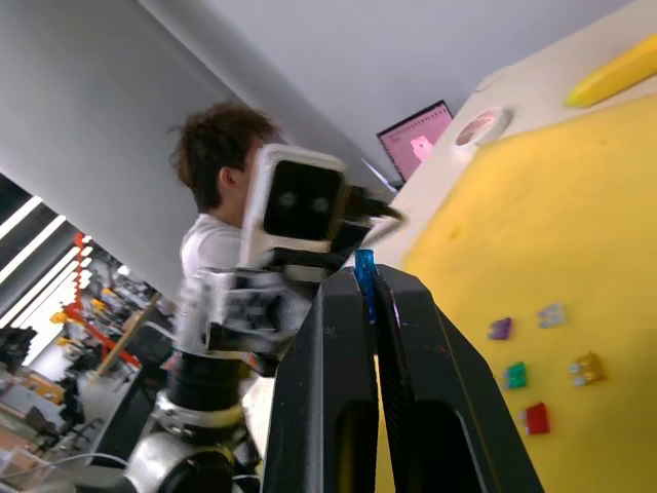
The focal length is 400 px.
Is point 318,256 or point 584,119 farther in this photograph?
point 584,119

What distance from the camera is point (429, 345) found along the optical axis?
0.067m

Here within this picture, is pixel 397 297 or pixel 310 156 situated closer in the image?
pixel 397 297

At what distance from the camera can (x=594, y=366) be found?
0.237 m

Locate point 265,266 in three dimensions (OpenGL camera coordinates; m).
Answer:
(-0.031, -0.010, -0.198)

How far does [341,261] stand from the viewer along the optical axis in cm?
20.9

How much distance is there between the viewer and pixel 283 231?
211mm

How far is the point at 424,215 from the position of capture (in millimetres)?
619

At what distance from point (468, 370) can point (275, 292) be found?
0.123 meters

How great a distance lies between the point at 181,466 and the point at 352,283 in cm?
25.0

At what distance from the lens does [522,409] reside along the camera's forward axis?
25.2 cm

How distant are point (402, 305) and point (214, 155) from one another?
2.666 feet

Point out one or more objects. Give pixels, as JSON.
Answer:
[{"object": "fuse", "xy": [364, 280]}]

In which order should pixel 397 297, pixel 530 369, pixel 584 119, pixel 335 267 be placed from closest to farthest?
pixel 397 297 → pixel 335 267 → pixel 530 369 → pixel 584 119

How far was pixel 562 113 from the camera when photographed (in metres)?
0.525

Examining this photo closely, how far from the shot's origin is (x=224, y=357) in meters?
0.284

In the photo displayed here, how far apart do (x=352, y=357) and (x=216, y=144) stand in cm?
82.4

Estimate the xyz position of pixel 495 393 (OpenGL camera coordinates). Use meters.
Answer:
(0.026, -0.023, -0.062)
